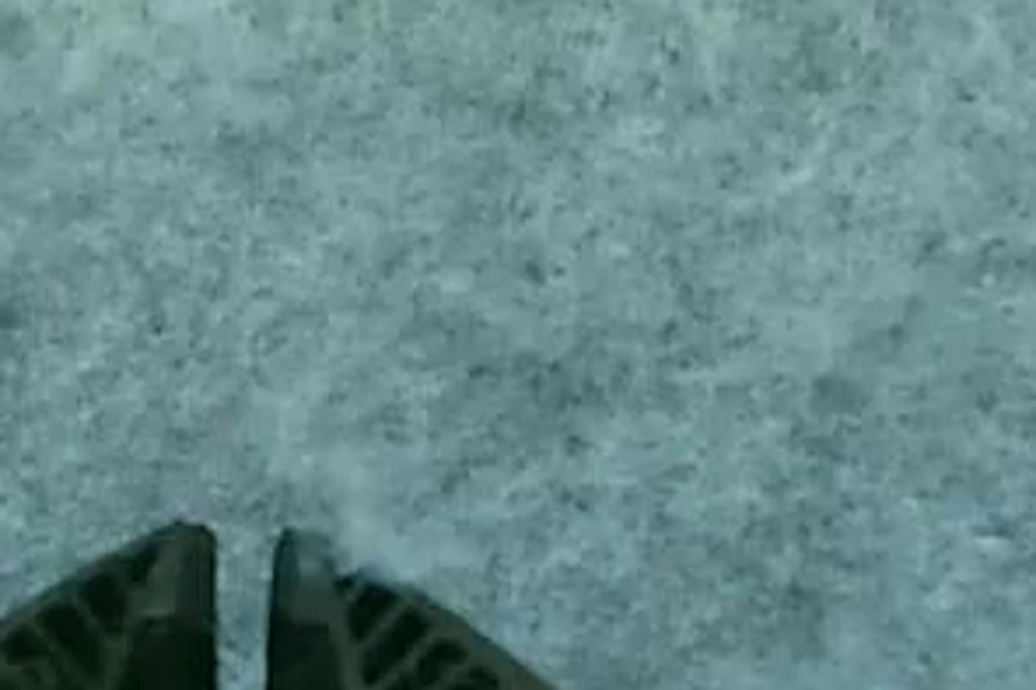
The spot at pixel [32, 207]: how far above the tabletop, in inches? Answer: Roughly 0.0 inches.
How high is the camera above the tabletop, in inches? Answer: Roughly 6.0 inches.
